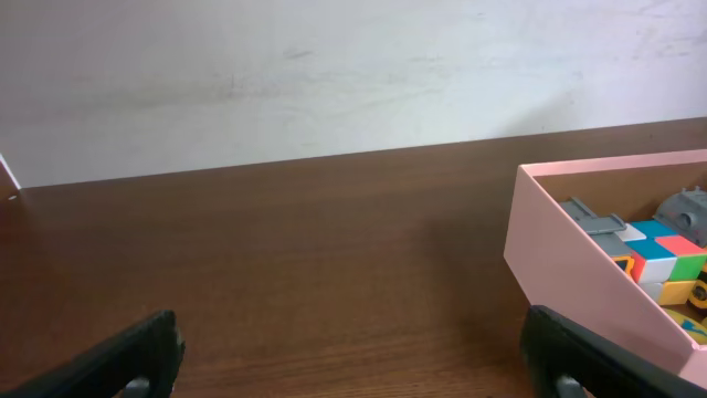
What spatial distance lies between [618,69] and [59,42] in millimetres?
865

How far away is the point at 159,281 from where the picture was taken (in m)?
0.377

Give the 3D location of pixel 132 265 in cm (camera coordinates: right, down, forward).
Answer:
(-25.2, 7.5, 40.4)

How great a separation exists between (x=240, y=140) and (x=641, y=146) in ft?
2.094

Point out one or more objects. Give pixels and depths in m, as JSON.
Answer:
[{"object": "pale wall", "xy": [330, 66], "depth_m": 0.554}]

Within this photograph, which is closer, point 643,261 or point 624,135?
point 643,261

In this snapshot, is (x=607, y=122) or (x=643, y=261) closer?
(x=643, y=261)

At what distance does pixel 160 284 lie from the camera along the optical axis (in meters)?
0.372

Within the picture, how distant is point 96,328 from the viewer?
0.326m

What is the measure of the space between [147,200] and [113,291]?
0.202m

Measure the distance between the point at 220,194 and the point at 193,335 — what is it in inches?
10.43

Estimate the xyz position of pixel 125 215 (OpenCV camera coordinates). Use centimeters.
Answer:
(-32.6, 2.1, 50.7)

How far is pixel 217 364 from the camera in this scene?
28.3 cm

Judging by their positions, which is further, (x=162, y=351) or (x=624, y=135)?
(x=624, y=135)

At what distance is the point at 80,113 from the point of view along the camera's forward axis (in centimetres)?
56.3

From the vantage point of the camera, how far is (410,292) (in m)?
0.332

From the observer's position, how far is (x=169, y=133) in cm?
58.7

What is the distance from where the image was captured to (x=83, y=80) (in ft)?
1.775
